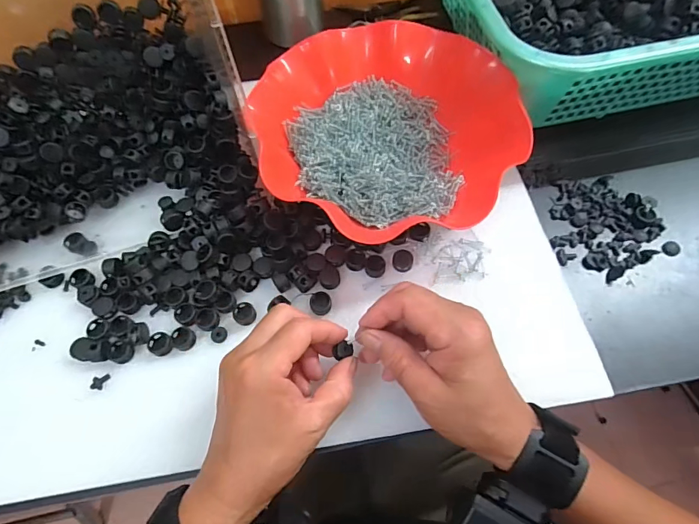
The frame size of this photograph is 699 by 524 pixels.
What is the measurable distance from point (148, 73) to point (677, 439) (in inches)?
53.59

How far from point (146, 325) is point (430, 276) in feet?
0.76

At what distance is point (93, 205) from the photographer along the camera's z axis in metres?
0.38

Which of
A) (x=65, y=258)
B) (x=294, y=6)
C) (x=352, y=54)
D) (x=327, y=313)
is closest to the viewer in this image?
(x=327, y=313)

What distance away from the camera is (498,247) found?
351 mm

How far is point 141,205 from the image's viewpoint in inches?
15.33

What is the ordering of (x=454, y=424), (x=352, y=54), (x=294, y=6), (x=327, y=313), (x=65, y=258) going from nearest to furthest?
(x=454, y=424)
(x=327, y=313)
(x=65, y=258)
(x=352, y=54)
(x=294, y=6)

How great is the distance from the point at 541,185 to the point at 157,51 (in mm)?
368

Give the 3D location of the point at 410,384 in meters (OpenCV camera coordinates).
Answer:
(0.036, 0.072, 0.247)

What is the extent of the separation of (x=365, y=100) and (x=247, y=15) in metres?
0.26

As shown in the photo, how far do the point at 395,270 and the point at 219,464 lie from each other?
0.19 m

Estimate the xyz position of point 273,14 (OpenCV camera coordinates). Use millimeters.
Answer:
(-87, -284, 477)

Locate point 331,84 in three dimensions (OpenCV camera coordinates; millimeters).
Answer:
(-17, -174, 410)

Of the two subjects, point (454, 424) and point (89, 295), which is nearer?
point (454, 424)

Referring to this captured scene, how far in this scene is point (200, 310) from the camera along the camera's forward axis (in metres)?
0.33

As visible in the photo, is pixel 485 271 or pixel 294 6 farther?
pixel 294 6

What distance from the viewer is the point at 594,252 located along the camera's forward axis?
14.03 inches

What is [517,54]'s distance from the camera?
329mm

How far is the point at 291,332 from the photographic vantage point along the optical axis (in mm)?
250

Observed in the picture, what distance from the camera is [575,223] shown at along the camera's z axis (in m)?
0.37

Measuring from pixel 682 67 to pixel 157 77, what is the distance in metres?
0.46

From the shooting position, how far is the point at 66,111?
1.253ft

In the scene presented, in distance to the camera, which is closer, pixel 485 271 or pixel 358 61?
pixel 485 271
